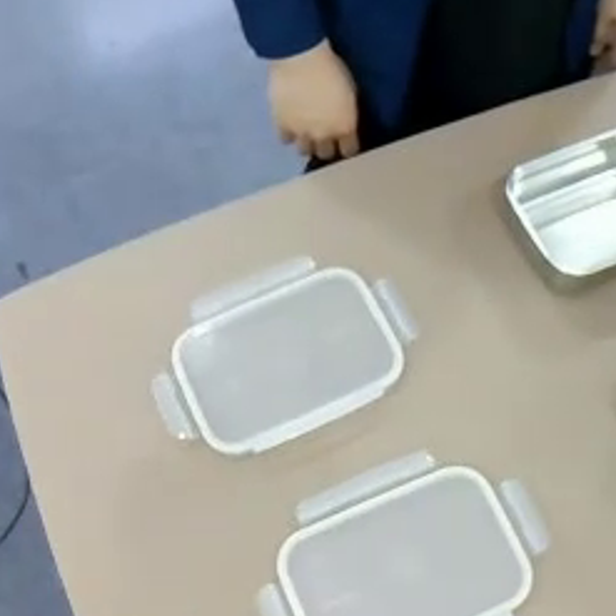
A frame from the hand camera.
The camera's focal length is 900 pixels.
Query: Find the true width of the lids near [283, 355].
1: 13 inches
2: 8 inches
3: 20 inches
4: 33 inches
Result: 2
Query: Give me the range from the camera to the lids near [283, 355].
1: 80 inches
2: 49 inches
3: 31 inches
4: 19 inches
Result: 3
